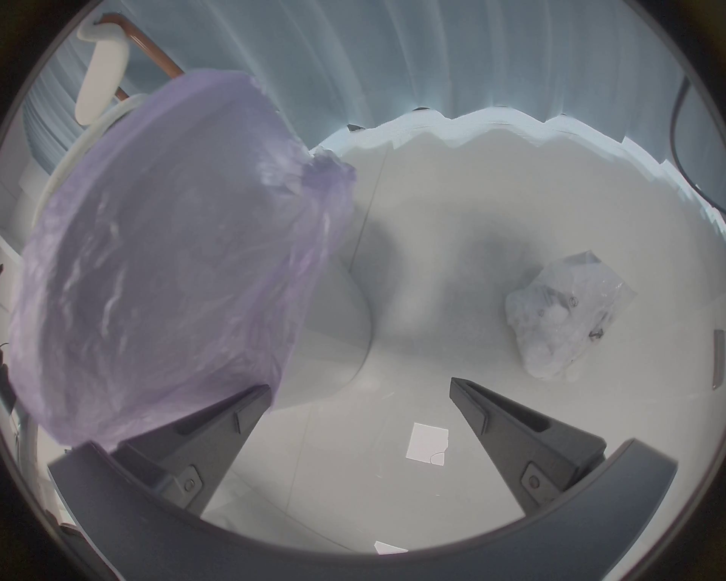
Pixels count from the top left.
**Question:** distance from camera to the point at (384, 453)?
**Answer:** Roughly 0.173m

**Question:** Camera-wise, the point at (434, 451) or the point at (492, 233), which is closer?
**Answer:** The point at (434, 451)

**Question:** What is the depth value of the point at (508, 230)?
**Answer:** Roughly 0.224m

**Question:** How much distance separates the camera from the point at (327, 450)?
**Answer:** Roughly 0.193m

